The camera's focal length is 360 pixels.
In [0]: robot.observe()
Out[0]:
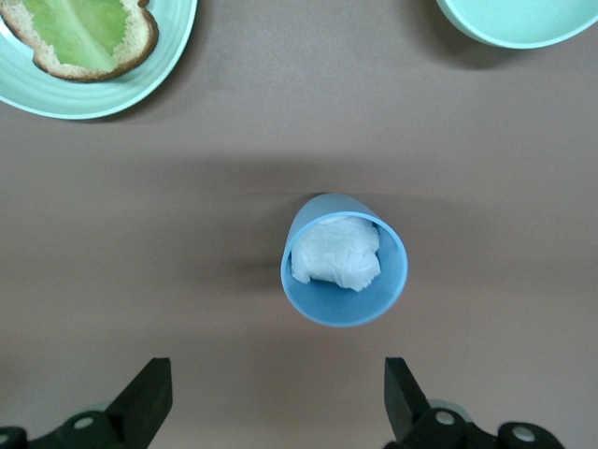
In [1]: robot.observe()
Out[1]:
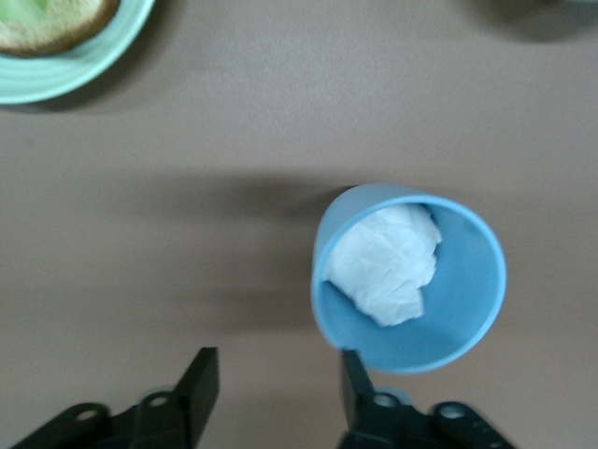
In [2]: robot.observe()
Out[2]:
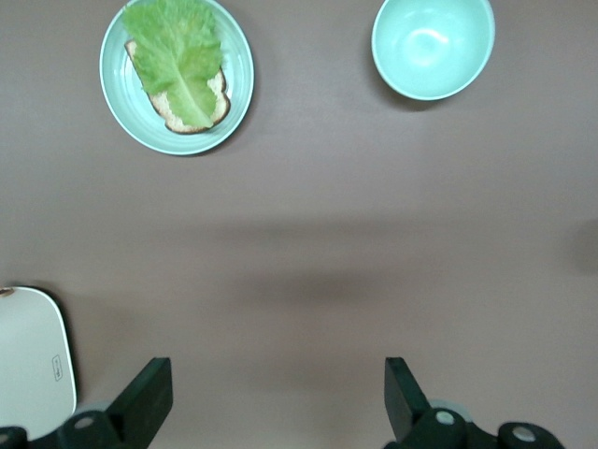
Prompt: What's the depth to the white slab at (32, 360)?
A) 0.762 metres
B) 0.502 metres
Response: B

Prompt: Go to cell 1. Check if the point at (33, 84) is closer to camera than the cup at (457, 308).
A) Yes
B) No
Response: B

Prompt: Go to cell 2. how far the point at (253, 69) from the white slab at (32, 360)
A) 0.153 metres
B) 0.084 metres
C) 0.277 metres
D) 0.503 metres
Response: D

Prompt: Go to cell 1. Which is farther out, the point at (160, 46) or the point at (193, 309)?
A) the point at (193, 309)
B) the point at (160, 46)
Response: A

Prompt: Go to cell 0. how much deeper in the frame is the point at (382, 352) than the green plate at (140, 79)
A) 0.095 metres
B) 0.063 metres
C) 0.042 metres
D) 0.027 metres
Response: A

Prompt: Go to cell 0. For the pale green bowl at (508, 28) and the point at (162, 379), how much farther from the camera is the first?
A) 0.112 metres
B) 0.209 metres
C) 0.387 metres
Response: A

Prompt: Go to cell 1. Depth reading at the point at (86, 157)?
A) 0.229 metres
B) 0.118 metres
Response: A

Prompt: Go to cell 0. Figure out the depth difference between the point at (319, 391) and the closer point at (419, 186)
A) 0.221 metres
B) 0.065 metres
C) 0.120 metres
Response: B

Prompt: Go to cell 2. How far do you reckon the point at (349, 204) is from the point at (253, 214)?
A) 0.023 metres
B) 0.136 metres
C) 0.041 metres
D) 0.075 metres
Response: B

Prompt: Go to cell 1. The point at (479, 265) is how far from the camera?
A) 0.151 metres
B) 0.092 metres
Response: A

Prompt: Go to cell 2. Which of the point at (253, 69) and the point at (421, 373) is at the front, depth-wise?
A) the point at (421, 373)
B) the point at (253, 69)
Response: B

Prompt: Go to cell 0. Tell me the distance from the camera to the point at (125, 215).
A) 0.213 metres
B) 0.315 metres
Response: B

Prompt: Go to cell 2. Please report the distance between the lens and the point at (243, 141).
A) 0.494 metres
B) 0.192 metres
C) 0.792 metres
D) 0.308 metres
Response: A

